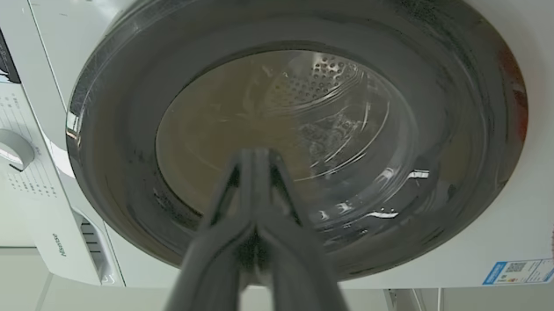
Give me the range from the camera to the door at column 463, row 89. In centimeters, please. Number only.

42.4

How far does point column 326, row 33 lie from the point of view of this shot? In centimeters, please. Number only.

38.3

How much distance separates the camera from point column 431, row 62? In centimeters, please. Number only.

40.5

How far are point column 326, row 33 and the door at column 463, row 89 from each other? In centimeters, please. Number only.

14.8

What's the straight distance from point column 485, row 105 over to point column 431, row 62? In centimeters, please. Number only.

7.7

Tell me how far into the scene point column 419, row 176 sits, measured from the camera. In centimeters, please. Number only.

53.9

